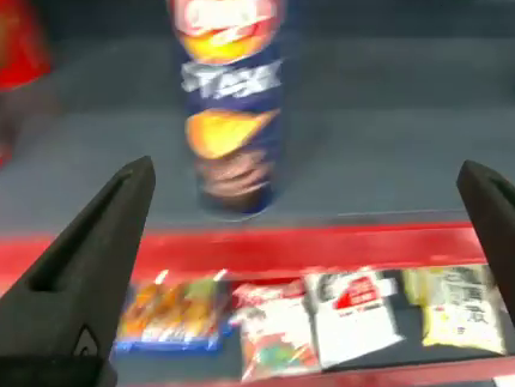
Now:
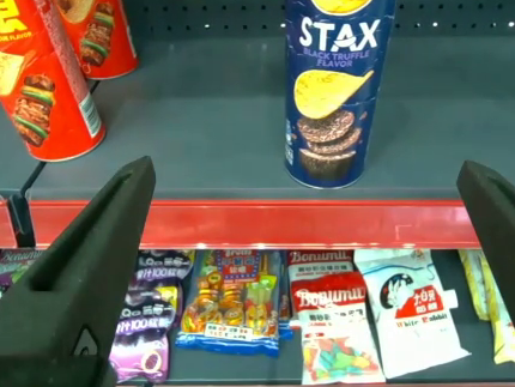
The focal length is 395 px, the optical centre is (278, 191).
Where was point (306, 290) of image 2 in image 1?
[245, 287]
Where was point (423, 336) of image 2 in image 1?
[359, 324]
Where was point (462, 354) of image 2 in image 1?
[396, 339]
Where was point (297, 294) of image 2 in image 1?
[236, 291]
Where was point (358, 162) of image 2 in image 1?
[267, 191]
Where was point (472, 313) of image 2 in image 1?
[403, 299]
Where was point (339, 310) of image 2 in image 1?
[277, 306]
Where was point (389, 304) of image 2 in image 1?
[326, 297]
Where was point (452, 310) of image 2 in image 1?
[385, 299]
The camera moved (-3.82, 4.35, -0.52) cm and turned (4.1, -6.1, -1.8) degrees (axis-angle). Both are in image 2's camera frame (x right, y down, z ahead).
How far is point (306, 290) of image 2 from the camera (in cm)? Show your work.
In image 1: (245, 287)
Lens distortion: small
Corrected for the turn = (245, 287) rotated by (-4.1, 6.1, 1.8) degrees = (283, 317)
Parallax in y = 317 − 290 = 27 px
Pixels from centre = 317 − 191 = 126 px
Depth = (focal length × move down − pixels from centre × move ahead) / parallax = (395 × 4.35 − 126 × (-0.52)) / 27 = (1718.25 − (-65.52)) / 27 = 1783.77 / 27 = 66.1 cm
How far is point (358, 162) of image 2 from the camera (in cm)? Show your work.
In image 1: (267, 191)
Lens distortion: small
Corrected for the turn = (267, 191) rotated by (-4.1, 6.1, 1.8) degrees = (309, 220)
Parallax in y = 220 − 162 = 58 px
Pixels from centre = 220 − 191 = 29 px
Depth = (focal length × move down − pixels from centre × move ahead) / parallax = (395 × 4.35 − 29 × (-0.52)) / 58 = (1718.25 − (-15.08)) / 58 = 1733.33 / 58 = 29.9 cm
